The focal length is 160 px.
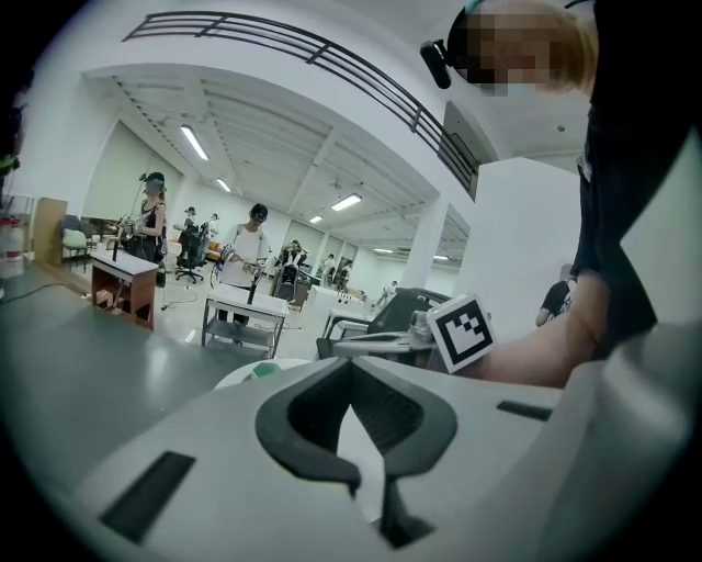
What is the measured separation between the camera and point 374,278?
551.3 centimetres

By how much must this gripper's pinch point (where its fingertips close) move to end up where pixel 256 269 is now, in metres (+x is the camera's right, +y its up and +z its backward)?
(-0.954, 0.139, -1.421)

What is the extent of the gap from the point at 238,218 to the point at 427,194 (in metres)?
5.370

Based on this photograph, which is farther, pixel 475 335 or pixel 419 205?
pixel 419 205

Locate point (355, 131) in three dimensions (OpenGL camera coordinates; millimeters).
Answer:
(58, 1475, -1334)

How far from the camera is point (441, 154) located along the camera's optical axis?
2065mm

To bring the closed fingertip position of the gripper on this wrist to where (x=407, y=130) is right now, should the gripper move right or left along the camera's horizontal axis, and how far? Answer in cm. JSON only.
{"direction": "right", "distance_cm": 65.5}

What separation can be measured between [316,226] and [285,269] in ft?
9.842

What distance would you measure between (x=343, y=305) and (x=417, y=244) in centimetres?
287.5

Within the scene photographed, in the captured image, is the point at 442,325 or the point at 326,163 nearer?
the point at 442,325

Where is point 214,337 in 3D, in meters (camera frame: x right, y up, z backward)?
(-1.461, -0.643, -1.428)

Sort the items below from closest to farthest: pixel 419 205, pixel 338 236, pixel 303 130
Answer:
pixel 303 130 < pixel 419 205 < pixel 338 236

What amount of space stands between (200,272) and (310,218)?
358.4 centimetres

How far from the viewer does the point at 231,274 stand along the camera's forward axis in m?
1.562

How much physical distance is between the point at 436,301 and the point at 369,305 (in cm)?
395.6

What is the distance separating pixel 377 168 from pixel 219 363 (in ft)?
9.978

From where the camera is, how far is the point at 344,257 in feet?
17.706

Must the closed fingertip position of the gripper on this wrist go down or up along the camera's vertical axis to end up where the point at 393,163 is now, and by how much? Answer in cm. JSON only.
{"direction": "up", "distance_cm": 140.9}

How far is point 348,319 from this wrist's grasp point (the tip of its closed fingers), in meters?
1.221

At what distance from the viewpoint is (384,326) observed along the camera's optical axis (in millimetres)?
1261

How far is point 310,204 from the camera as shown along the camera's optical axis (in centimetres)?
470.2

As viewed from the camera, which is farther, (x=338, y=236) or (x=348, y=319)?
(x=338, y=236)

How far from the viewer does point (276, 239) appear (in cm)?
536.5

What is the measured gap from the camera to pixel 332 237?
212.12 inches

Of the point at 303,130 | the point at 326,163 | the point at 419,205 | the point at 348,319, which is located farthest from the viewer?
the point at 419,205

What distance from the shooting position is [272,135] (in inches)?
75.24

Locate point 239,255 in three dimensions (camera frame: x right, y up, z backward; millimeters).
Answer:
(-1165, 241, -1547)
